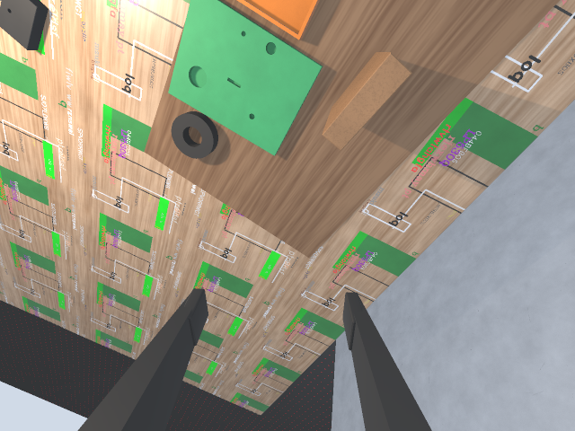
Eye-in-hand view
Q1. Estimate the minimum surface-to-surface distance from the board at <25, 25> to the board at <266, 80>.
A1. 204 millimetres

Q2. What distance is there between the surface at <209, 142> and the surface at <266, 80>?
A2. 130 millimetres

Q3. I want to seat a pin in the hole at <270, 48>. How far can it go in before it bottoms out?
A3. 8 millimetres

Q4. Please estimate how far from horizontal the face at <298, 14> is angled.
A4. 0°

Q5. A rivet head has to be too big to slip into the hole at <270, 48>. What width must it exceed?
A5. 14 millimetres

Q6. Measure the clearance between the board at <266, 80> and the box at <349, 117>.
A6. 38 millimetres

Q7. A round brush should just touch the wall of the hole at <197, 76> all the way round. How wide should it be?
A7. 28 millimetres

